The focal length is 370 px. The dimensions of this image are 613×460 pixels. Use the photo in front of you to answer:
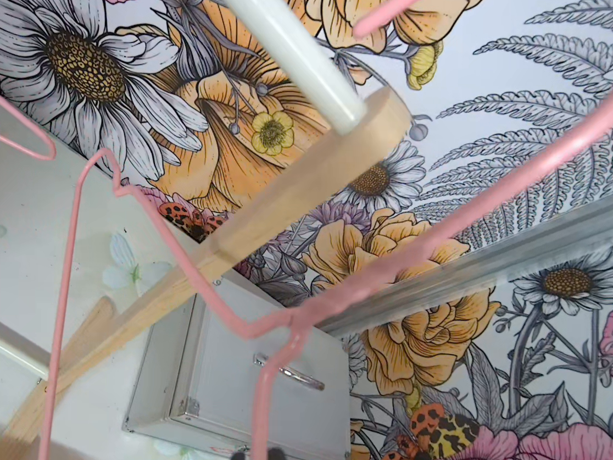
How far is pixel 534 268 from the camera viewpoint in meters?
0.54

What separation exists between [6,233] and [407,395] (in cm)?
58.8

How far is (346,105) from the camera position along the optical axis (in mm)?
131

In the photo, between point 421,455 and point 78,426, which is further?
point 421,455

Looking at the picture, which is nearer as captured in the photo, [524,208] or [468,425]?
[468,425]

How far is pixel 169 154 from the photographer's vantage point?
53.6 centimetres

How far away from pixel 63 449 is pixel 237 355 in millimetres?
220

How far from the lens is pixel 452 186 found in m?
0.52

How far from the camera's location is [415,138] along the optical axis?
478 mm

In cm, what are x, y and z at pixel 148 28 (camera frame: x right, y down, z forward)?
(-18.5, -21.7, 41.9)

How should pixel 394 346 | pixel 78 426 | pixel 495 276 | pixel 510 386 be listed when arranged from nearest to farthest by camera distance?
pixel 78 426, pixel 510 386, pixel 495 276, pixel 394 346

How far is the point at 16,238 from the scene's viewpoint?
1.390 ft

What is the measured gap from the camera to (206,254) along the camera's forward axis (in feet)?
0.61

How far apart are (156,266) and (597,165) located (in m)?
0.58

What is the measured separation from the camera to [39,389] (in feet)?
1.21

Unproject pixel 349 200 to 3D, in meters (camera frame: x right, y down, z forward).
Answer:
(0.058, -0.037, 0.552)

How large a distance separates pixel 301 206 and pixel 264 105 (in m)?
0.35

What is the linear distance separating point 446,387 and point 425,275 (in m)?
0.17

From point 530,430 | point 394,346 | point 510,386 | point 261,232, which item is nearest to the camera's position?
point 261,232

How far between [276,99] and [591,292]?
1.412ft

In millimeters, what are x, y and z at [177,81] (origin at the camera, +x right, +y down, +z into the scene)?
(-165, -174, 457)

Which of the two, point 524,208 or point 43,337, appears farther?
point 524,208

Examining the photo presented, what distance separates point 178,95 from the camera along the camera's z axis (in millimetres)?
470
